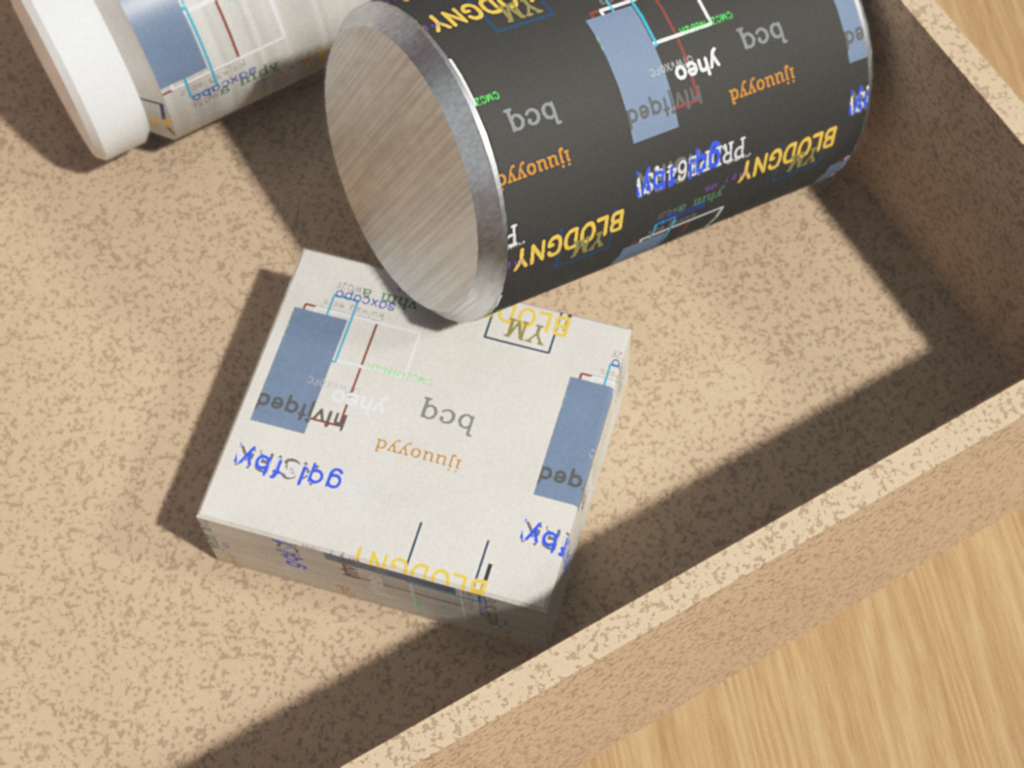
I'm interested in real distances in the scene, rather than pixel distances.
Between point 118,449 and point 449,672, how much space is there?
0.331ft

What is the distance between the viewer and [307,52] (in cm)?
45.0

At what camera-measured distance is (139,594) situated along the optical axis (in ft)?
1.381

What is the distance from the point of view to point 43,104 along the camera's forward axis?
0.484 meters

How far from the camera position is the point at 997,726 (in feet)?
1.326

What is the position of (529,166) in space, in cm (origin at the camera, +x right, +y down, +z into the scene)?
(0.4, -4.5, 36.6)

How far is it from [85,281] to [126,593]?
87 millimetres

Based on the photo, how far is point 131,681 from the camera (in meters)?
0.412

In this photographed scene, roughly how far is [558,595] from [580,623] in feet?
0.046

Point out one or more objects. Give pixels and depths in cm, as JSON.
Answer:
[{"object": "can", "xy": [579, 130], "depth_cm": 37.1}]

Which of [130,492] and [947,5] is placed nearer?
[130,492]

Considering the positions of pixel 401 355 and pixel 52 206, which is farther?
pixel 52 206

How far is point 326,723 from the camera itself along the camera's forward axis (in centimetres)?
40.6

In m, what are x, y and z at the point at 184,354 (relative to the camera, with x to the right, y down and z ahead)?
(-0.083, -0.007, 0.449)

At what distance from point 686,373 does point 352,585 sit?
0.100 meters

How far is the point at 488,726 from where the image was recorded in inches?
13.16

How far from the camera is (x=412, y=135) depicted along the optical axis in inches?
14.93
